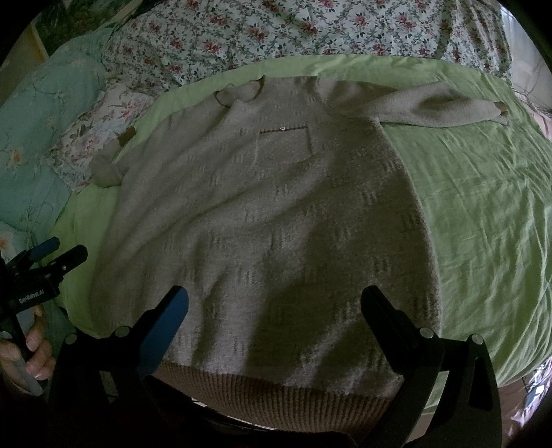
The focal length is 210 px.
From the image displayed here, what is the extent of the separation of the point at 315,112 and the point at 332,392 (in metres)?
0.38

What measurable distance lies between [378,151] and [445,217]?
0.360 ft

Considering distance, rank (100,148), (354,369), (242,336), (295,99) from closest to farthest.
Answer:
(354,369) < (242,336) < (295,99) < (100,148)

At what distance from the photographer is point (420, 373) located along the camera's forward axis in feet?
0.15

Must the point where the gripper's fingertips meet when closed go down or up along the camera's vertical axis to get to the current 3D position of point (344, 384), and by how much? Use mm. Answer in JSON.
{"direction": "down", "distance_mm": 76}

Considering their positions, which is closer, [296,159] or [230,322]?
[230,322]

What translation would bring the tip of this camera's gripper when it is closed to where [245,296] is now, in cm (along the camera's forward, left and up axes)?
(6.9, 2.9, -2.9)

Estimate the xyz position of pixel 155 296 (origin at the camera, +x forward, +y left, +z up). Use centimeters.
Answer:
(22.0, 14.4, -8.2)

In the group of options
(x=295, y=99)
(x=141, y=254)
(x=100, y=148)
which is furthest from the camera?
(x=100, y=148)

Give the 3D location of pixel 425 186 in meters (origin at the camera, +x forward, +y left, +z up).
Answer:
(0.185, -0.162, 0.045)

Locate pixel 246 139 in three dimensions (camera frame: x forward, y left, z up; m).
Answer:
(0.325, 0.045, 0.145)

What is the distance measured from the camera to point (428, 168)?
0.20 metres

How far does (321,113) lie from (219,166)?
0.19 m

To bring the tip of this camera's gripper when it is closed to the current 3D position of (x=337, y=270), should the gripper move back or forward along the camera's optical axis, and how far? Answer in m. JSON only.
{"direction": "forward", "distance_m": 0.042}

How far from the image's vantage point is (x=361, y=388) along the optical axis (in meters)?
0.11

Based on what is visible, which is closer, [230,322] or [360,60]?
[230,322]

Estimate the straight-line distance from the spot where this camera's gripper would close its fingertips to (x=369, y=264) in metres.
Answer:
0.08

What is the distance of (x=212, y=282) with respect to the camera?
0.21 meters

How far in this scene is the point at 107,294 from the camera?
240 mm

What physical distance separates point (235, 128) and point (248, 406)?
397 mm

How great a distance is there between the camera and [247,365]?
16.1cm

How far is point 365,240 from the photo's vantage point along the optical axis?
0.17 metres

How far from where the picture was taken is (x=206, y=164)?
1.050 ft

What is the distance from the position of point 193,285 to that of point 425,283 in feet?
0.72

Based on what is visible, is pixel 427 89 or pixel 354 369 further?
pixel 427 89

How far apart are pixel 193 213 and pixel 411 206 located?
0.25 meters

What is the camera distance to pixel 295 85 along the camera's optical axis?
1.219 ft
